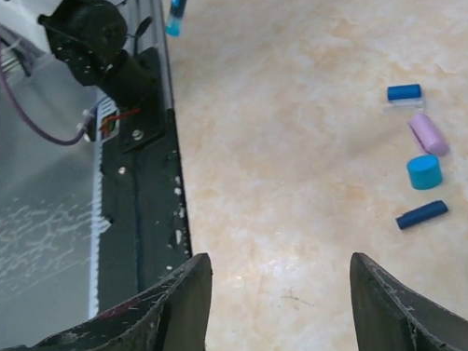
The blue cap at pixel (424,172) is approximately 2.4 centimetres in width.
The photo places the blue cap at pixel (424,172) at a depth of 33.0 centimetres.
